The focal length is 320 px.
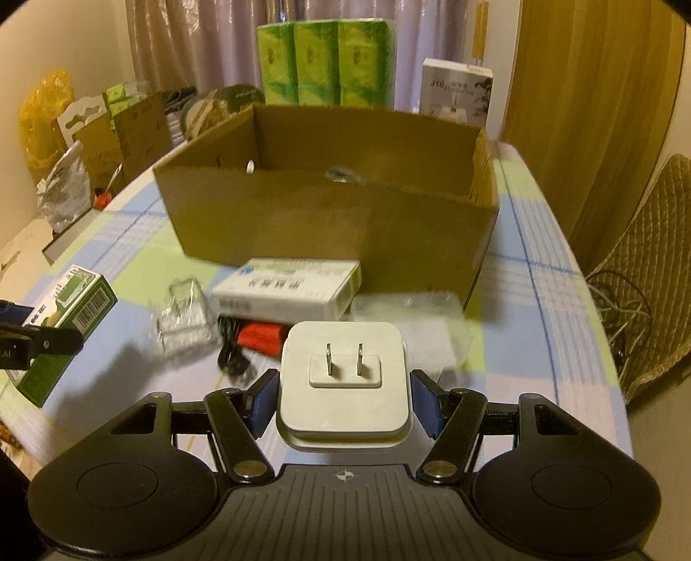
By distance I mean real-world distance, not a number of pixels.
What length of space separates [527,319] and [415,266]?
5.64 inches

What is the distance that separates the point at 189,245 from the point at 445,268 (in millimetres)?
286

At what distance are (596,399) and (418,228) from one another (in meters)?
0.240

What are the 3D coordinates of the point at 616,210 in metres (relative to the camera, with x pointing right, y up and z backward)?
(0.800, 0.257, -0.671)

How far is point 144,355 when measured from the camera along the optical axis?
0.878 ft

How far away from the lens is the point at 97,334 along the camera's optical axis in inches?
11.09

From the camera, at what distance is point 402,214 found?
0.238 metres

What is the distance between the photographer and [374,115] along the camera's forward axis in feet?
1.223

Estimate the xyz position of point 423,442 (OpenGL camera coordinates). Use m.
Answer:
(0.052, -0.098, -0.198)

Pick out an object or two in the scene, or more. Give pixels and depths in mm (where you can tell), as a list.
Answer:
- white plug adapter [343, 388]: 119 mm
- open cardboard box [328, 215]: 260 mm
- clear plastic case [414, 317]
- white pill box [286, 289]: 258 mm
- black cable [230, 360]
- crumpled clear plastic packet [184, 317]

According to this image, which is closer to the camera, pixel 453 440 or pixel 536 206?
pixel 453 440

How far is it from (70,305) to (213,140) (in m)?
0.275

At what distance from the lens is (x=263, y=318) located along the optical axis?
0.267m

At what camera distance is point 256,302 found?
261 millimetres

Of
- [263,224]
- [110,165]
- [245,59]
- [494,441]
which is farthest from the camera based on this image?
[245,59]

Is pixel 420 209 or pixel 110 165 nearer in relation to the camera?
pixel 420 209

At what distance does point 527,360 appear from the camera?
26.6 centimetres

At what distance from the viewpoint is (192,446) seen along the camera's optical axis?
0.211 meters
